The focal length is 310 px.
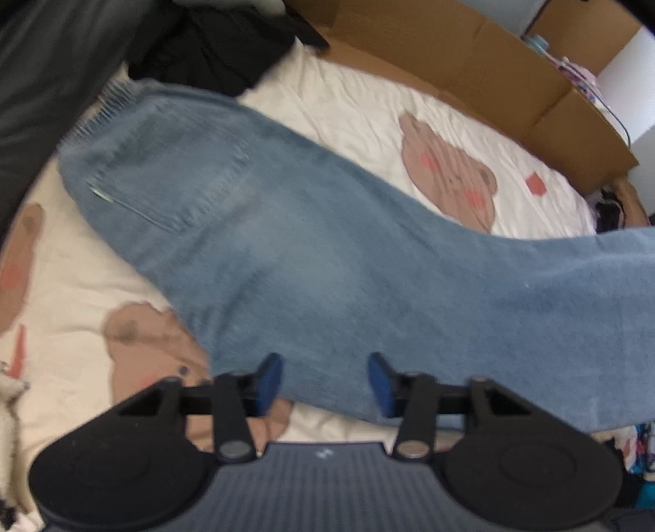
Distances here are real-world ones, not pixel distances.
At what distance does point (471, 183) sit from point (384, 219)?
0.187 meters

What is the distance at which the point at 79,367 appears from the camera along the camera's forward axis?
9.65 inches

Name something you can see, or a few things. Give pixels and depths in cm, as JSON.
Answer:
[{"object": "bear-print sheet", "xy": [360, 111], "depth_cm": 41.5}]

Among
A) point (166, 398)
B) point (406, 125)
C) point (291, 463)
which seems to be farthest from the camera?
point (406, 125)

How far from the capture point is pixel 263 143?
34.3cm

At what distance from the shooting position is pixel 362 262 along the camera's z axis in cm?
33.1

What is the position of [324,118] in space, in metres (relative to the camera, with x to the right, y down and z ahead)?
(-0.004, -0.248, 0.394)

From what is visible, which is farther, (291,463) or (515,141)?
(515,141)

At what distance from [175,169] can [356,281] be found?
9.60 inches

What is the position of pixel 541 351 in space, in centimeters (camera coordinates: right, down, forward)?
(30.7, 9.0, 35.2)

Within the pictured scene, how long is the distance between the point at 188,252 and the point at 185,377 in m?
0.123

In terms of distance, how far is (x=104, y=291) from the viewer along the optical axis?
0.272 m

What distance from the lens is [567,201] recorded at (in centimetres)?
47.5

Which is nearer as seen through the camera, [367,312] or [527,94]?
[367,312]

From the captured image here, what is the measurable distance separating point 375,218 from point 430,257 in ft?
0.266

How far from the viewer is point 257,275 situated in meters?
0.293

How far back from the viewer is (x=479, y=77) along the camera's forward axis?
0.473 m

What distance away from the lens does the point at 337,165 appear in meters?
0.361
